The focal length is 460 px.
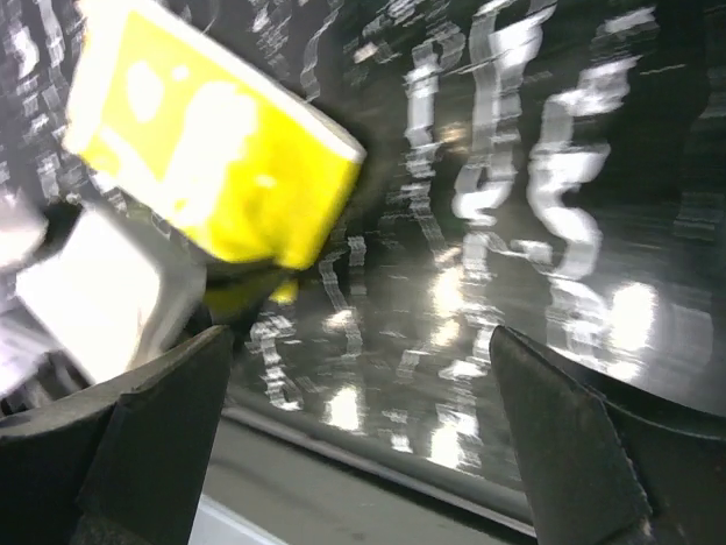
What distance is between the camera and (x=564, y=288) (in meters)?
0.230

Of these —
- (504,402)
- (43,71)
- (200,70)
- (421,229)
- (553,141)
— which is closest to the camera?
(504,402)

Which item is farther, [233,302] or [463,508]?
[463,508]

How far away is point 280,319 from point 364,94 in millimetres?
174

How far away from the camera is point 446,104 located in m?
0.234

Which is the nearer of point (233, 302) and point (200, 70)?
point (233, 302)

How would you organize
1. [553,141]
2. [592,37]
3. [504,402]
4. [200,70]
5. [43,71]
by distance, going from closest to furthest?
[504,402] < [592,37] < [553,141] < [200,70] < [43,71]

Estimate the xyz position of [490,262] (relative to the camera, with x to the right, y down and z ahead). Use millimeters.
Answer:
(69, -5, 247)

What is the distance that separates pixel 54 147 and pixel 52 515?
18.83 inches

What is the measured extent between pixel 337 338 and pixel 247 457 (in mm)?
185

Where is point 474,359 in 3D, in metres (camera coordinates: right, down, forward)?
(0.066, 0.052, 0.270)

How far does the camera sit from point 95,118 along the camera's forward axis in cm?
35.8

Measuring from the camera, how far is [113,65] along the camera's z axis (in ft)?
1.099

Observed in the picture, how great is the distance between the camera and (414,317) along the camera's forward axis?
28.3cm

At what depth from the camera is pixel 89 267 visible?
0.475ft

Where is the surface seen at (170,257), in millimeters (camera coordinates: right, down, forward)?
(-65, -5, 155)

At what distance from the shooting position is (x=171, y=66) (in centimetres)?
31.0

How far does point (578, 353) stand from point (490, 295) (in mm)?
54

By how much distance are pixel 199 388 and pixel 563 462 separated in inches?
3.57

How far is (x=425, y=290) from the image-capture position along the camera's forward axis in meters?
0.273

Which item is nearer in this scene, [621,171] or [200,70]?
[621,171]

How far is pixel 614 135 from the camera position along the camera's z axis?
19.9 centimetres

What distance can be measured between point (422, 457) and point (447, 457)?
19 mm
